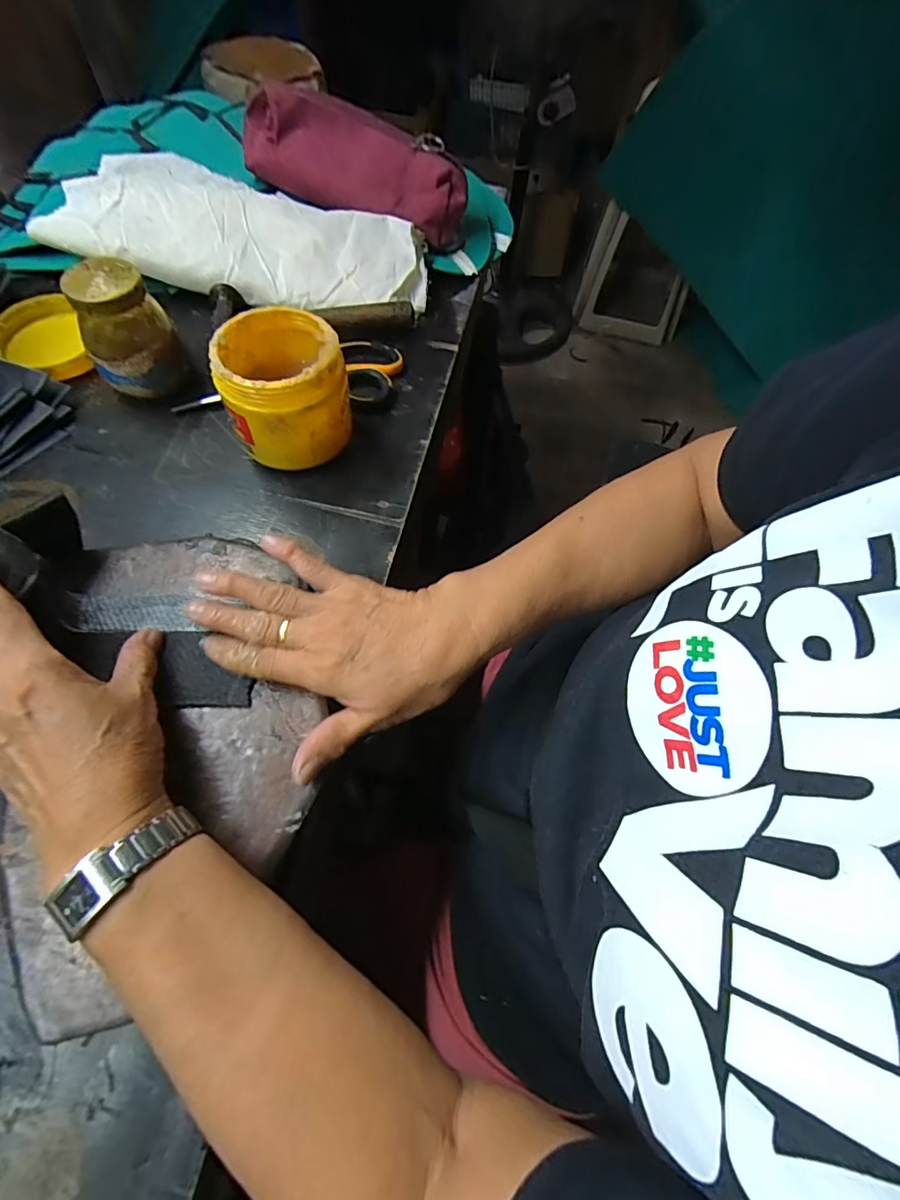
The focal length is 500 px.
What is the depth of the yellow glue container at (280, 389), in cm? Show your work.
Endpoints: (280, 306), (280, 471)
Actual span ≈ 12.9 cm
Span in pixels = 471 − 306 = 165 px
Distance from the camera = focal length × actual span ÷ span in pixels = 500 × 12.9 ÷ 165 = 39.1 cm
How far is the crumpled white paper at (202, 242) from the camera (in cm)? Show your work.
Endpoints: (62, 189), (426, 292)
Actual span ≈ 37.8 cm
Span in pixels = √((426 − 62)² + (292 − 189)²) = 378 px
Distance from the camera = focal length × actual span ÷ span in pixels = 500 × 37.8 ÷ 378 = 50.0 cm
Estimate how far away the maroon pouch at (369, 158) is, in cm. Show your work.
Endpoints: (243, 123), (466, 205)
Actual span ≈ 24.6 cm
Span in pixels = √((466 − 243)² + (205 − 123)²) = 238 px
Distance from the camera = focal length × actual span ÷ span in pixels = 500 × 24.6 ÷ 238 = 51.7 cm
